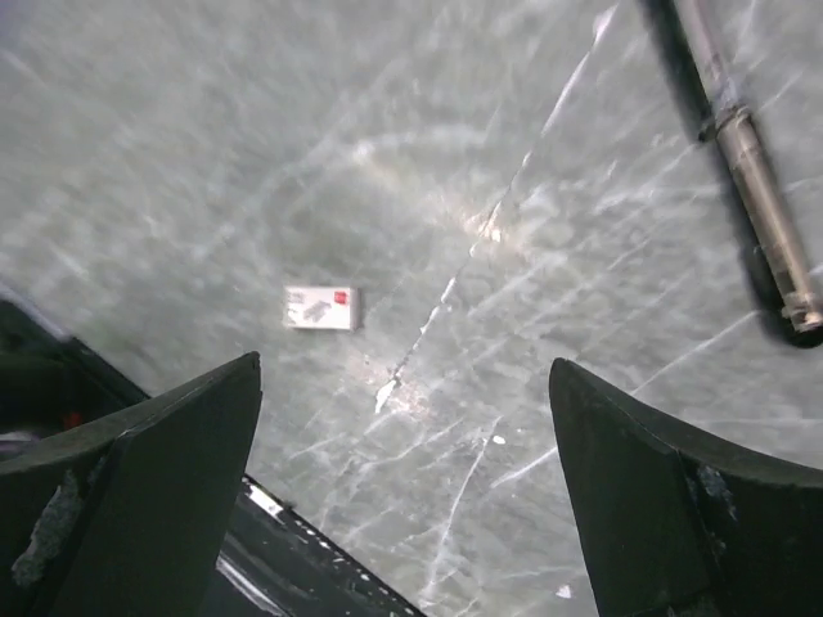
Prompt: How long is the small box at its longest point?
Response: ~5.5 centimeters

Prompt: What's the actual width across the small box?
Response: ~3.1 centimeters

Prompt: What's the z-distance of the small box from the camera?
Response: ~37.3 centimeters

